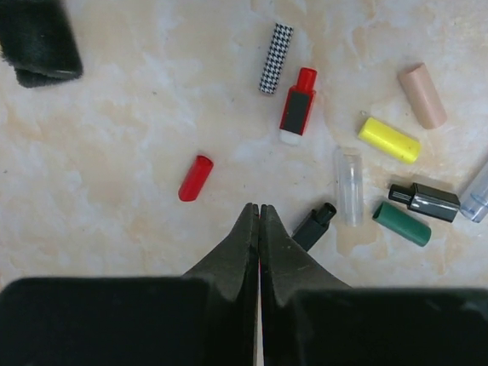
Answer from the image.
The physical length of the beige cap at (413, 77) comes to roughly 3 centimetres.
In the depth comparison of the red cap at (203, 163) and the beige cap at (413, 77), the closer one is the beige cap.
